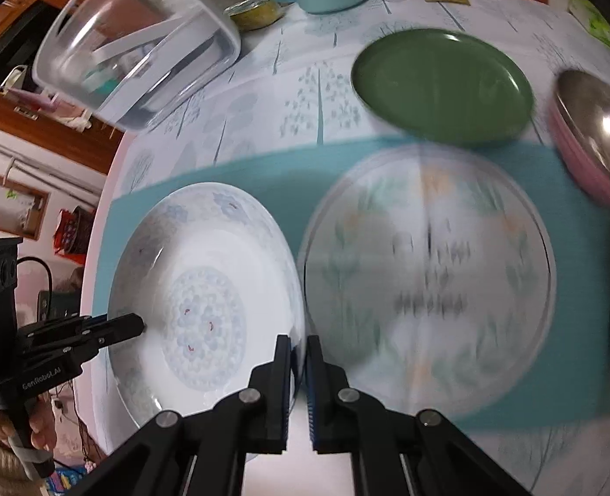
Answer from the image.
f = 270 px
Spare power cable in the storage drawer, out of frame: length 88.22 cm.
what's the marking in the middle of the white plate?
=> Round pale blue floral pattern with small red marks
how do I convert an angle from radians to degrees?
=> Multiply the radians by 180 and divide by pi.
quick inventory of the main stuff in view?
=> There are two plates, a clear plastic bin, a shiny bowl at the right edge, a placemat on a tablecloth, and two black grippers, one with a hand on it.
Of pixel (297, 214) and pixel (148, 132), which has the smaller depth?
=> Pixel (297, 214) is the nearer one.
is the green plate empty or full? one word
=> Empty
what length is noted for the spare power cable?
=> 88.22 cm
